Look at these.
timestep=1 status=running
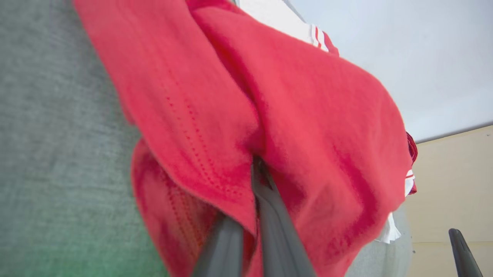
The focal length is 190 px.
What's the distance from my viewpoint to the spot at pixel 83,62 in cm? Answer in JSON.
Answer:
{"answer_cm": 6.6}
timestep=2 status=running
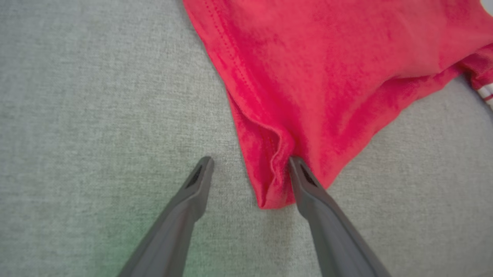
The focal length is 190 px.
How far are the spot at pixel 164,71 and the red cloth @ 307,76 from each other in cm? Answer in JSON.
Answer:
{"answer_cm": 7.5}
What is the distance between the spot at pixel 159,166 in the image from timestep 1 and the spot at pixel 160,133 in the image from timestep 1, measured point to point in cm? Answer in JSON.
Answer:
{"answer_cm": 1.3}
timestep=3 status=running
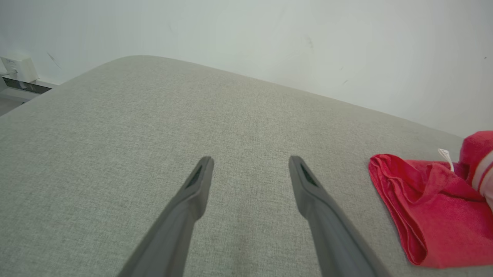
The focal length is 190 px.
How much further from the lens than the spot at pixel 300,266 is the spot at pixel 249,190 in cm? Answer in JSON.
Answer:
{"answer_cm": 4.0}
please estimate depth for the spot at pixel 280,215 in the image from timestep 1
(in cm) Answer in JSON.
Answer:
{"answer_cm": 6.3}
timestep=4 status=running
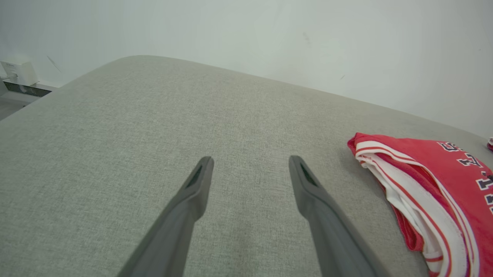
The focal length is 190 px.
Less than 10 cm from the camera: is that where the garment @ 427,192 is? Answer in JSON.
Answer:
{"answer": false}
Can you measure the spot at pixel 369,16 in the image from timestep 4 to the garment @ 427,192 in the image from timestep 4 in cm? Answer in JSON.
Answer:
{"answer_cm": 52.7}
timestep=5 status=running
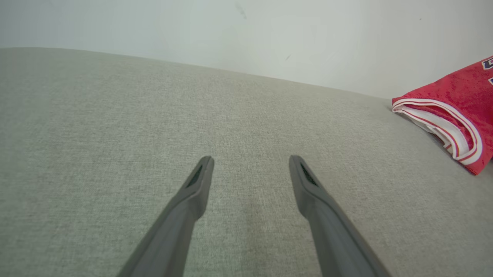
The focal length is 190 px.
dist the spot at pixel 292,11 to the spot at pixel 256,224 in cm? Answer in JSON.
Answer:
{"answer_cm": 51.3}
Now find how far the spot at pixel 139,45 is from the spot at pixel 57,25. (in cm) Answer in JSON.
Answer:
{"answer_cm": 17.9}
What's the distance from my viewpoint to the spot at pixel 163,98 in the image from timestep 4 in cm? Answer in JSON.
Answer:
{"answer_cm": 27.5}
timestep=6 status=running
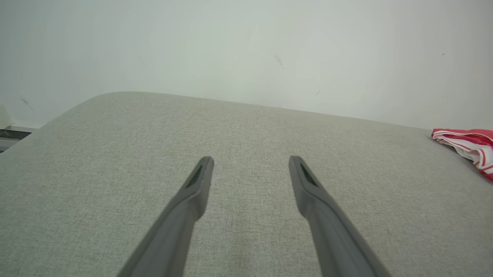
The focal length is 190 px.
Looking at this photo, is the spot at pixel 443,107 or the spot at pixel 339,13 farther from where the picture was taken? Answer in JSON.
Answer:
{"answer": "spot at pixel 443,107"}
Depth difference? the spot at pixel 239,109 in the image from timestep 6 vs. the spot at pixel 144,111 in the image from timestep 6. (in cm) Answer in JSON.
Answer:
{"answer_cm": 5.4}
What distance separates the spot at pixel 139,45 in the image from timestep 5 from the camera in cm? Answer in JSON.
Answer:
{"answer_cm": 45.7}
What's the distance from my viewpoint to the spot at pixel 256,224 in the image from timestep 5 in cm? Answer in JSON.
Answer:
{"answer_cm": 12.9}
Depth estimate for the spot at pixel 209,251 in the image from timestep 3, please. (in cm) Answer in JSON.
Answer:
{"answer_cm": 14.2}
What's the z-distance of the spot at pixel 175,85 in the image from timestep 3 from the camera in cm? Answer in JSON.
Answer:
{"answer_cm": 31.3}
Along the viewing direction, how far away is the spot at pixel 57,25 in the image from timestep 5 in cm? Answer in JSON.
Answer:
{"answer_cm": 40.9}
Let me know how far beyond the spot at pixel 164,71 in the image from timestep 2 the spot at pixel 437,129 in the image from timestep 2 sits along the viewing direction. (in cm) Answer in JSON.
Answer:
{"answer_cm": 3.4}
